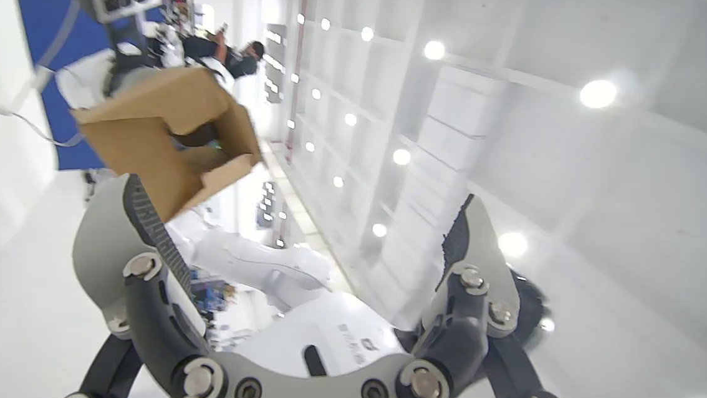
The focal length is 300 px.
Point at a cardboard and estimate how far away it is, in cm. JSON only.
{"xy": [128, 130], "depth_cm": 17.4}
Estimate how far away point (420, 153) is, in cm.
480.2
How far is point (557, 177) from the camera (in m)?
3.29
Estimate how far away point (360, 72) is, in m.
5.87
